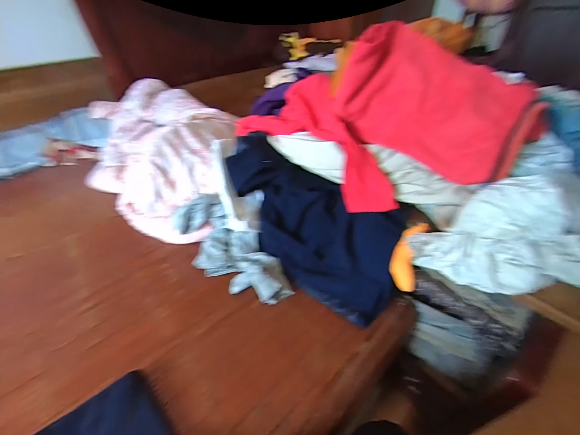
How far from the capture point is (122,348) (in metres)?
0.515

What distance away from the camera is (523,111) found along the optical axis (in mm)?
477

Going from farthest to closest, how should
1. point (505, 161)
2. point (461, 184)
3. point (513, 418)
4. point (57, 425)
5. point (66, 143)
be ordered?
point (66, 143) > point (513, 418) > point (461, 184) > point (505, 161) > point (57, 425)

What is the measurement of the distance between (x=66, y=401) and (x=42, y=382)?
2.45 inches

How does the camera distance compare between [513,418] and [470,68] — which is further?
[513,418]

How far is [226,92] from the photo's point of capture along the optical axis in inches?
65.47

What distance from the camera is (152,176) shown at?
0.712m

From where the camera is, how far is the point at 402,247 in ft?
1.772

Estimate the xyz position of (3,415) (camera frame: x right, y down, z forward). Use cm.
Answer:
(-46.7, 32.3, 44.0)

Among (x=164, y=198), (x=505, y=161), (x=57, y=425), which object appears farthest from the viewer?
(x=164, y=198)

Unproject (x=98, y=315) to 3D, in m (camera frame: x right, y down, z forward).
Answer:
(-0.416, 0.212, 0.587)

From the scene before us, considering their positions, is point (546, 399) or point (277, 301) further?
point (546, 399)

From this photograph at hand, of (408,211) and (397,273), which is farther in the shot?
(408,211)

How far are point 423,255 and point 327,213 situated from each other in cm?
23.1

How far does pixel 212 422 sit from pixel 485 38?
2647 millimetres

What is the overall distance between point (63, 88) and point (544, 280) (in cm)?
226.4

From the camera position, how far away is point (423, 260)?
53.6 cm

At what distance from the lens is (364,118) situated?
24.89 inches

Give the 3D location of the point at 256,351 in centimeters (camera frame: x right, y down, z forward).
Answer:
(-6.6, 26.1, 52.5)

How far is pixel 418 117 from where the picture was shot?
58.1 centimetres

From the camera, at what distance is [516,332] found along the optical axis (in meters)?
0.448

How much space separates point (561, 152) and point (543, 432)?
0.811 meters

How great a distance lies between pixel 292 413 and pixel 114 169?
0.968 metres
